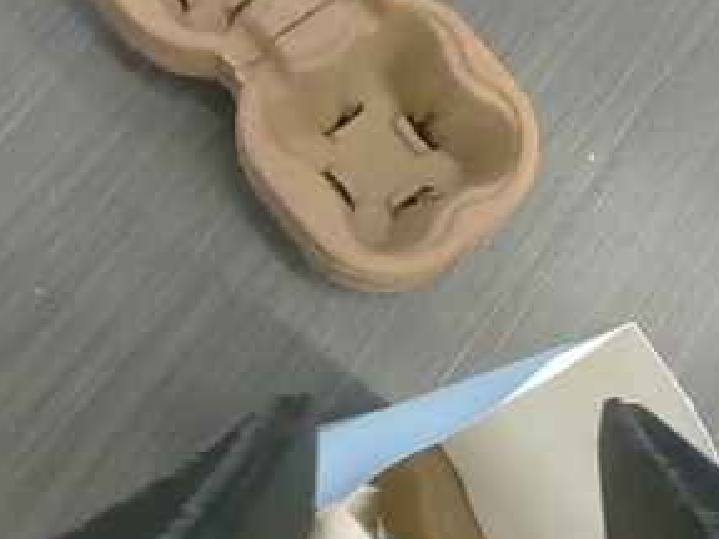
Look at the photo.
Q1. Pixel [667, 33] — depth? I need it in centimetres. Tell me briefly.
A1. 48.0 cm from the camera.

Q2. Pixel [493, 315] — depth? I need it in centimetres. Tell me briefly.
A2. 43.9 cm from the camera.

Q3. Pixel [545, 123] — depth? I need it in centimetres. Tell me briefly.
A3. 46.1 cm from the camera.

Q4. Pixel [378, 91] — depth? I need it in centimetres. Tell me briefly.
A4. 42.8 cm from the camera.

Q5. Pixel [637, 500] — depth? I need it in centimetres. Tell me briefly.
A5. 11.1 cm from the camera.

